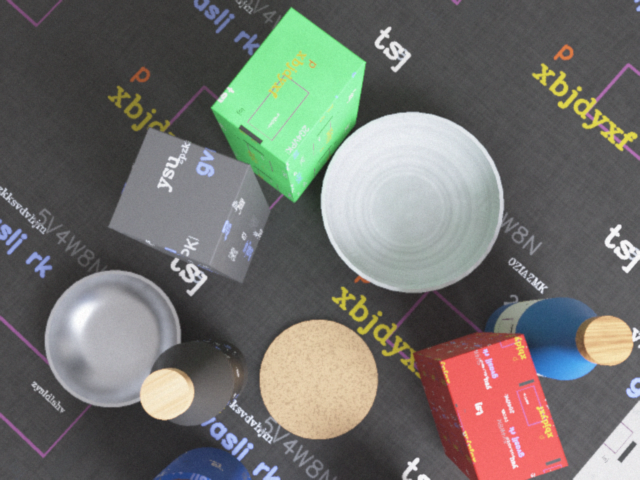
Query: Is the surface at (160, 257) more remote from the camera than the surface at (190, 218)?
A) Yes B) No
Result: A)
Query: does the box at pixel (490, 407) sit closer to the lens than the bowl at pixel (412, 202) does
A) Yes B) No
Result: A)
Query: What's the distance to the bottle at pixel (194, 381) from the camera position?
A) 52.1 cm B) 10.9 cm C) 5.0 cm D) 23.8 cm
Result: A)
Query: What is the distance between the camera and the surface at (480, 113)?
A) 74.6 cm B) 114.9 cm
Result: A)
